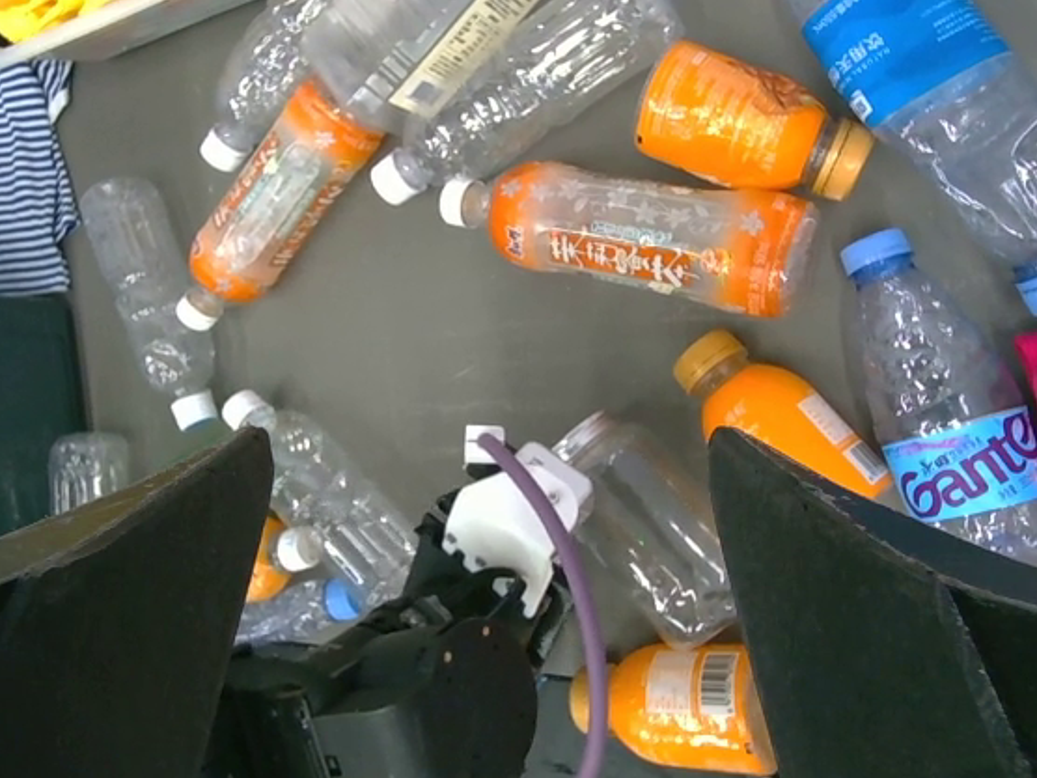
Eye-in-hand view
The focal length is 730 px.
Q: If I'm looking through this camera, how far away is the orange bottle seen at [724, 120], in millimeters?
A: 367 millimeters
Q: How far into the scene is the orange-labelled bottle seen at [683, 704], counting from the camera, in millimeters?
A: 387 millimeters
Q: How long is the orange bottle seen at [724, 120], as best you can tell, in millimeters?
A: 114 millimeters
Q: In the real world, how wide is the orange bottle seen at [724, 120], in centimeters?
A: 6.3 centimeters
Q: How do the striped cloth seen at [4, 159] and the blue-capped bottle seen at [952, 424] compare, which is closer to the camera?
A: the blue-capped bottle
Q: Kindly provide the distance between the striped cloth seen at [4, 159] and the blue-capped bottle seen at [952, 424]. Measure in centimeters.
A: 82.3 centimeters
